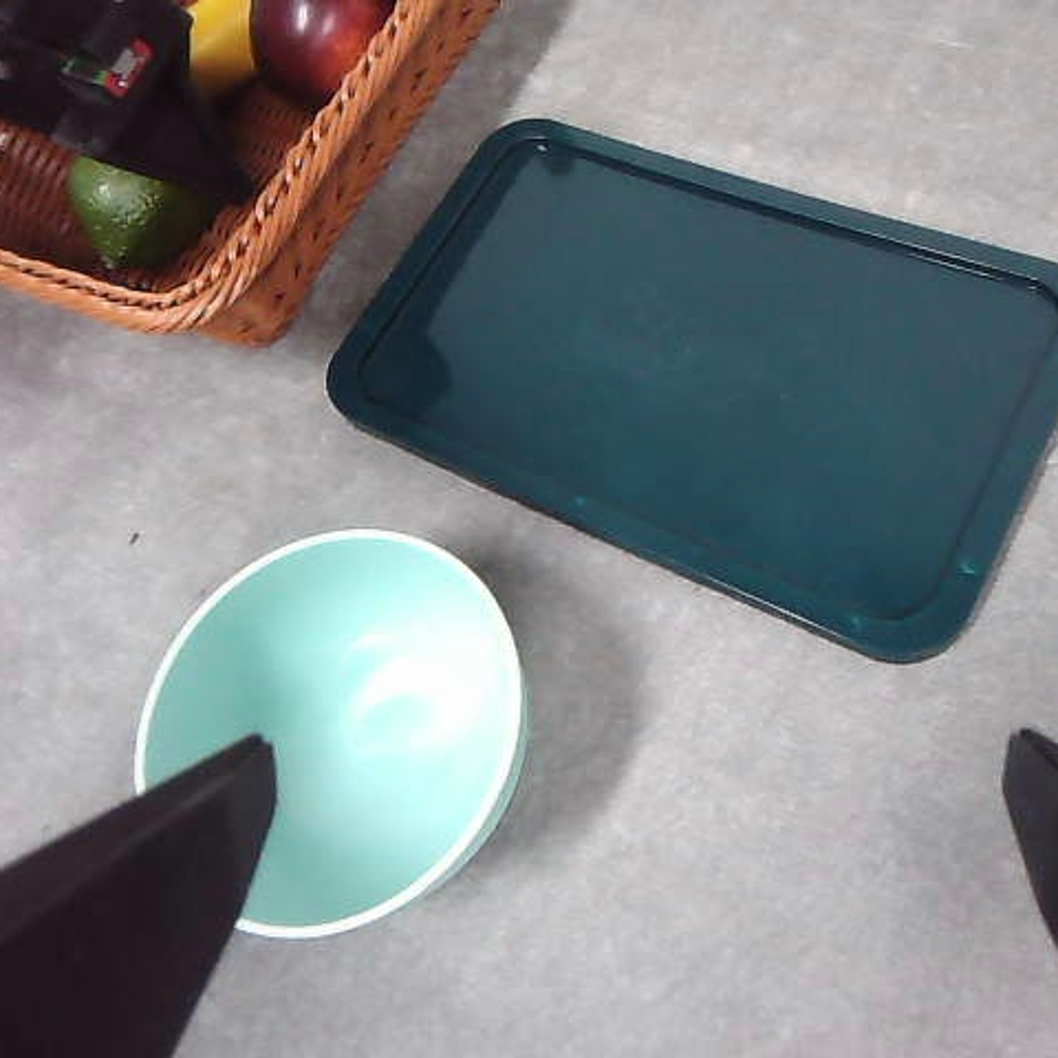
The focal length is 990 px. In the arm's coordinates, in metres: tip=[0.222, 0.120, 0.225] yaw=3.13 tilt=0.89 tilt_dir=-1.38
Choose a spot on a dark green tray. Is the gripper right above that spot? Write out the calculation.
Dark green tray: at (732, 375)
Where the gripper would land: (794, 943)
Gap right in the image: about -0.009 m
Gap up in the image: about 0.196 m
Image right, in the arm's axes = (cos(yaw), sin(yaw)) = (cos(3.13), sin(3.13)) = (-1.000, 0.012)
Image up, in the arm's axes = (-sin(yaw), cos(yaw)) = (-0.012, -1.000)
Move = gap right * image right + gap up * image up = -0.009 * (-1.000, 0.012) + 0.196 * (-0.012, -1.000) = (0.007, -0.196) m
Target = tip + move = (0.222, 0.120) + (0.007, -0.196) = (0.229, -0.076) m
Length of the move = sqrt(0.007^2 + (-0.196)^2) = 0.196 m
Lined up (within 0.02 m)? 0.196 >= 0.02, so no
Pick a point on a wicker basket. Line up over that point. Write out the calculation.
Wicker basket: at (272, 245)
Where the gripper would land: (794, 943)
Gap right in the image: about -0.173 m
Gap up in the image: about 0.236 m
Image right, in the arm's axes = (cos(yaw), sin(yaw)) = (cos(3.13), sin(3.13)) = (-1.000, 0.012)
Image up, in the arm's axes = (-sin(yaw), cos(yaw)) = (-0.012, -1.000)
Move = gap right * image right + gap up * image up = -0.173 * (-1.000, 0.012) + 0.236 * (-0.012, -1.000) = (0.170, -0.238) m
Target = tip + move = (0.222, 0.120) + (0.170, -0.238) = (0.392, -0.118) m
Length of the move = sqrt(0.170^2 + (-0.238)^2) = 0.292 m
Lined up before moving (within 0.02 m)? 0.292 >= 0.02, so no
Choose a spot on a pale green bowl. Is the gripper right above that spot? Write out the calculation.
Pale green bowl: at (338, 730)
Where the gripper would land: (794, 943)
Gap right in the image: about -0.151 m
Gap up in the image: about 0.067 m
Image right, in the arm's axes = (cos(yaw), sin(yaw)) = (cos(3.13), sin(3.13)) = (-1.000, 0.012)
Image up, in the arm's axes = (-sin(yaw), cos(yaw)) = (-0.012, -1.000)
Move = gap right * image right + gap up * image up = -0.151 * (-1.000, 0.012) + 0.067 * (-0.012, -1.000) = (0.150, -0.069) m
Target = tip + move = (0.222, 0.120) + (0.150, -0.069) = (0.372, 0.051) m
Length of the move = sqrt(0.150^2 + (-0.069)^2) = 0.165 m
Lined up (within 0.02 m)? 0.165 >= 0.02, so no
